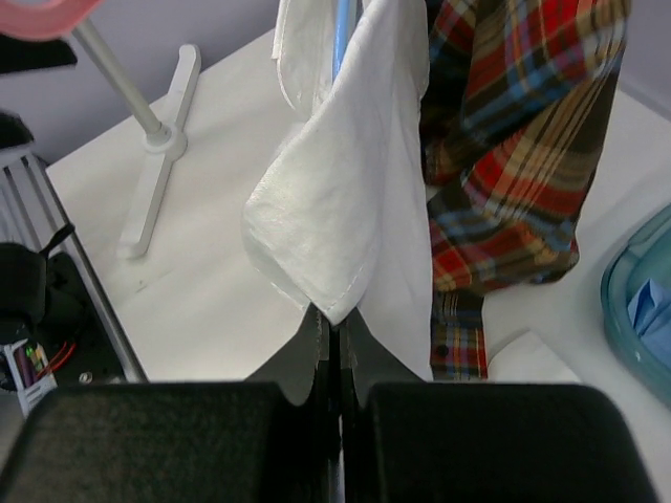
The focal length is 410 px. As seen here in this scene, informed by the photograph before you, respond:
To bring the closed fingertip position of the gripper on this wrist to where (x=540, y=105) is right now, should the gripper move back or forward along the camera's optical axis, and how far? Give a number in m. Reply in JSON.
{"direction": "forward", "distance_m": 0.076}

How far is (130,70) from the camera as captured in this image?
63.7 centimetres

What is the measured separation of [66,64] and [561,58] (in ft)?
0.930

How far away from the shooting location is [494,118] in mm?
258

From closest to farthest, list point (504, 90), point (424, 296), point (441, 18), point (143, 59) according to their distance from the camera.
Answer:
point (424, 296) < point (504, 90) < point (441, 18) < point (143, 59)

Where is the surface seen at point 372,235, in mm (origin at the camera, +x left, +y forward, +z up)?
(-10, 120, 6)

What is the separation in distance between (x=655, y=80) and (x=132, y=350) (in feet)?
2.449

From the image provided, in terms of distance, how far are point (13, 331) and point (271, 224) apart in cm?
43.3

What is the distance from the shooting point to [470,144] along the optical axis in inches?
11.48

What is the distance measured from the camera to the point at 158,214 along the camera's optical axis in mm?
558

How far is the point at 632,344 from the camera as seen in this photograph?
34.2 centimetres

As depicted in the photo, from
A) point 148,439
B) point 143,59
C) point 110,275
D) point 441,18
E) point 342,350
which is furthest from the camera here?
point 143,59

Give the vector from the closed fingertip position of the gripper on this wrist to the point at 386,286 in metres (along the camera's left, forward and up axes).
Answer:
(-0.019, 0.001, 0.008)

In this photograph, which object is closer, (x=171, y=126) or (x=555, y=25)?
(x=555, y=25)

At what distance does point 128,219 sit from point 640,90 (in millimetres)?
708

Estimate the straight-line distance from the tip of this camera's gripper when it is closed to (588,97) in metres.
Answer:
0.167

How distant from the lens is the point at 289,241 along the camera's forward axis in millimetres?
114

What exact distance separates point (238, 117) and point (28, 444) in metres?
0.634

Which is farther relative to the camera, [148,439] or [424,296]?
[424,296]

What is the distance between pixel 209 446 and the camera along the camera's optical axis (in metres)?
0.031

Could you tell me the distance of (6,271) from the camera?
393mm

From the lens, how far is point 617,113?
53.5 cm

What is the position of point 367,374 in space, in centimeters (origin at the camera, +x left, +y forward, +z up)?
(-0.5, 8.1, -2.3)

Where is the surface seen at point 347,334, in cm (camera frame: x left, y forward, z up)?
(-0.2, 10.7, -2.0)

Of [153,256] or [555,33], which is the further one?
[153,256]

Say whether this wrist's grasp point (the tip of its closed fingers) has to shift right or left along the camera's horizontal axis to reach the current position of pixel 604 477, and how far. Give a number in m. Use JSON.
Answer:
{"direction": "right", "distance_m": 0.021}

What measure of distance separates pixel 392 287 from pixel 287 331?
33.1cm
